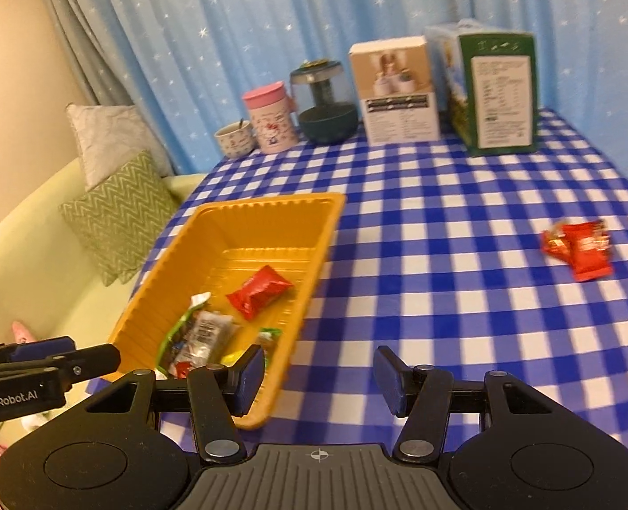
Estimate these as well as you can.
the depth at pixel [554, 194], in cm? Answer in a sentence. Seen from the camera, pixel [554, 194] lies at a depth of 36.6 cm.
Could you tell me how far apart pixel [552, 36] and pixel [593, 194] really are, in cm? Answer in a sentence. Measured point to point, pixel [552, 36] and pixel [593, 194] are 48.9 cm apart.
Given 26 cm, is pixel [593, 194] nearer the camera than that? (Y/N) N
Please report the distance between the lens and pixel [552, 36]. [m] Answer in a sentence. The distance between the lens and pixel [552, 36] is 0.499 m.
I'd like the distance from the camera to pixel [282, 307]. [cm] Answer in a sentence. Looking through the camera, pixel [282, 307] is about 36.2 cm away.
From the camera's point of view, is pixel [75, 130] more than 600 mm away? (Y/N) Y
